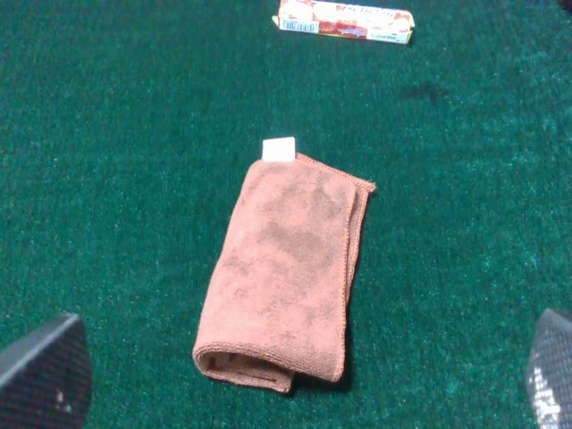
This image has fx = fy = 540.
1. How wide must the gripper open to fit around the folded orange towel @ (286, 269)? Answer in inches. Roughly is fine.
4 inches
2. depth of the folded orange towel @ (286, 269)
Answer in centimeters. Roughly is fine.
37 centimeters
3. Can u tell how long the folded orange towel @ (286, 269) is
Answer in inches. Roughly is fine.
7 inches
